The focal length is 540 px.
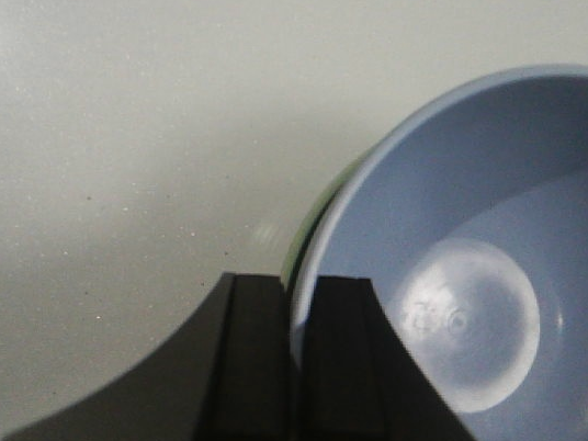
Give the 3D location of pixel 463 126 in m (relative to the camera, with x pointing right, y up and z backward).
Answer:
(0.044, 0.025, -0.140)

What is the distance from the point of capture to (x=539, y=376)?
0.174m

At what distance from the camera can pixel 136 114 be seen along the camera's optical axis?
0.665ft

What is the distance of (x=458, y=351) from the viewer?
173mm

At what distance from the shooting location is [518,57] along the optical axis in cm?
23.1

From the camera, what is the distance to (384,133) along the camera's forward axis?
21.8 centimetres

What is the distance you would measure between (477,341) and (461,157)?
0.204ft

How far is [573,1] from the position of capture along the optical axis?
238 mm

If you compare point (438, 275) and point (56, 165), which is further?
point (56, 165)

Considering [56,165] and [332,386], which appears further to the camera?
[56,165]

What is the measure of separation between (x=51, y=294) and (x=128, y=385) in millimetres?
132

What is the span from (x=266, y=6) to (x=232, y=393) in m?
0.175

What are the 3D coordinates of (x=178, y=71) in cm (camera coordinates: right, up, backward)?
(-4.5, 5.8, -20.7)

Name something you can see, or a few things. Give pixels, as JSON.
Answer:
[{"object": "green bowl", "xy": [302, 242]}]

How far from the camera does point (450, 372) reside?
0.564ft

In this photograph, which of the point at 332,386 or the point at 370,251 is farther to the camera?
the point at 370,251

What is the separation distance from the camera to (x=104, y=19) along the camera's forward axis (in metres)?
0.204

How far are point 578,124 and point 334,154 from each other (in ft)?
0.304
